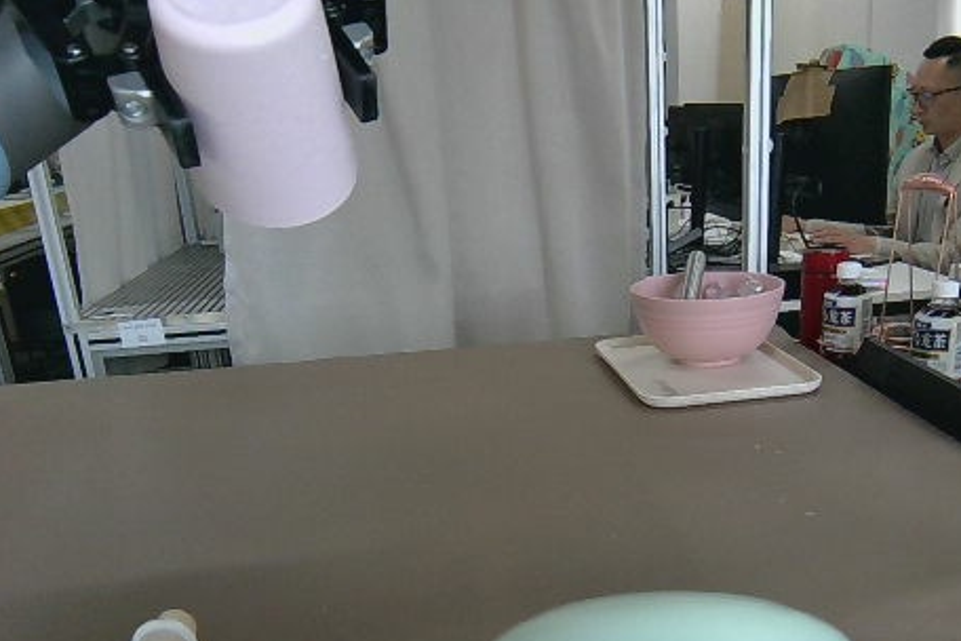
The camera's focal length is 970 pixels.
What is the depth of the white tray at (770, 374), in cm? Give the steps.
Real size ≈ 25.8 cm
Opposite edges: (615, 369), (821, 380)
Size in pixels = sqrt((821 - 615)^2 + (380 - 369)^2) = 206 px
Distance from the camera = focal length * real size / size in pixels = 970 * 25.8 / 206 = 121.5 cm
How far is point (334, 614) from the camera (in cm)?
68.5
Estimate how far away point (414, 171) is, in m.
1.843
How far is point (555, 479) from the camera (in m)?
0.904
